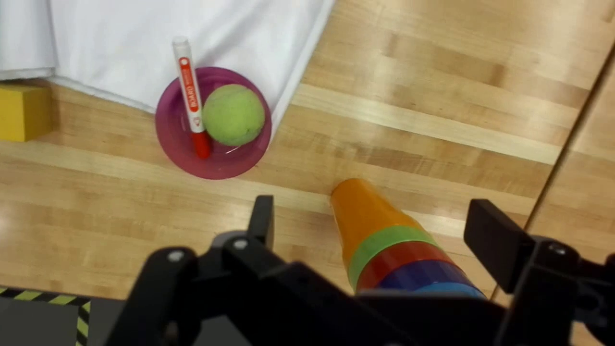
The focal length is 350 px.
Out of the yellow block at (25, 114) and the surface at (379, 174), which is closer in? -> The yellow block at (25, 114), it seems.
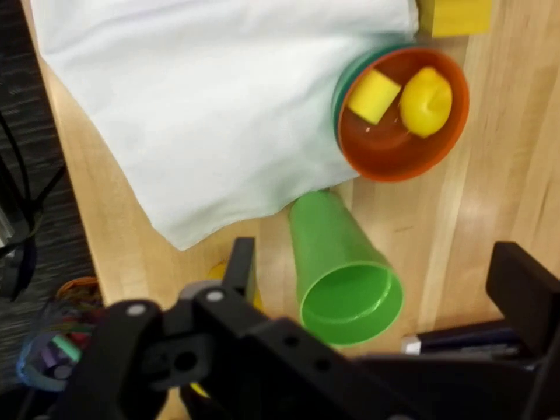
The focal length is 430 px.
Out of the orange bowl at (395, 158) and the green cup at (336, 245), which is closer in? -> The green cup, it seems.
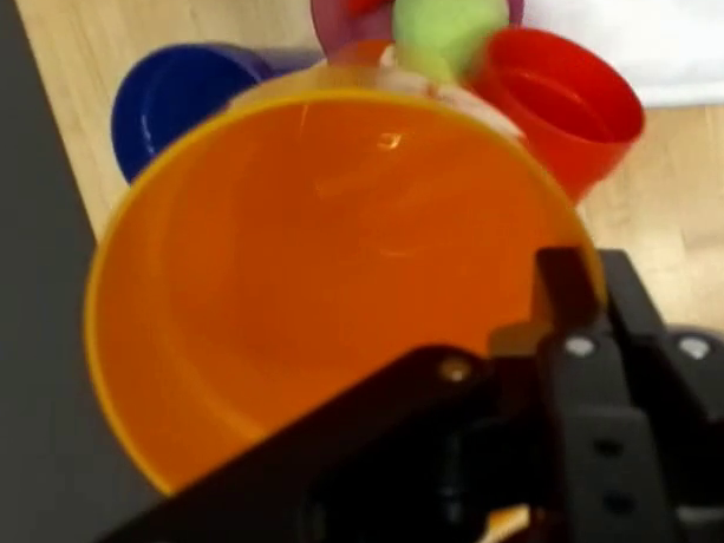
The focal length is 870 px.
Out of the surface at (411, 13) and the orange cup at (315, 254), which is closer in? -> The orange cup at (315, 254), it seems.
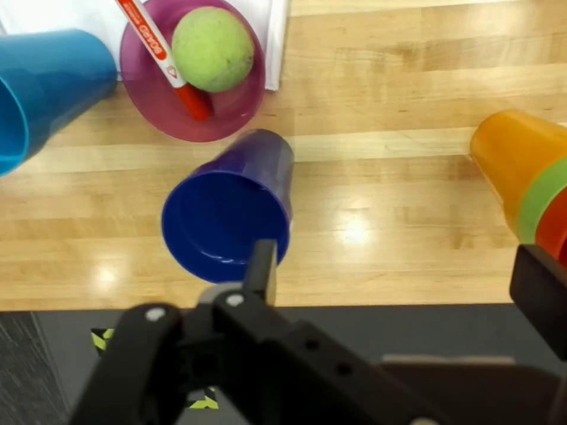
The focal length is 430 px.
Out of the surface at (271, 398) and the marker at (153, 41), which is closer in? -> The surface at (271, 398), it seems.
